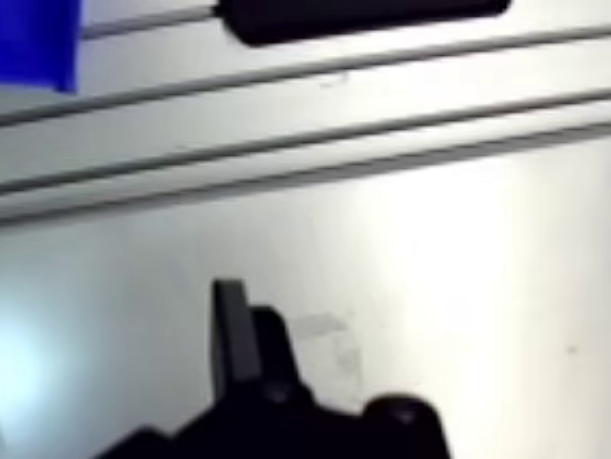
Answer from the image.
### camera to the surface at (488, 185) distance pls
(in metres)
0.626 metres.

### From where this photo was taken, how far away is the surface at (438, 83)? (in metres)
0.596 metres.

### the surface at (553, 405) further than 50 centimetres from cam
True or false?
True.

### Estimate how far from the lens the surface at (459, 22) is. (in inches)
22.2 inches.

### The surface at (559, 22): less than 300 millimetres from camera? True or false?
False.

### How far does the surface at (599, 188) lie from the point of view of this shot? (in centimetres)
64.5 centimetres.

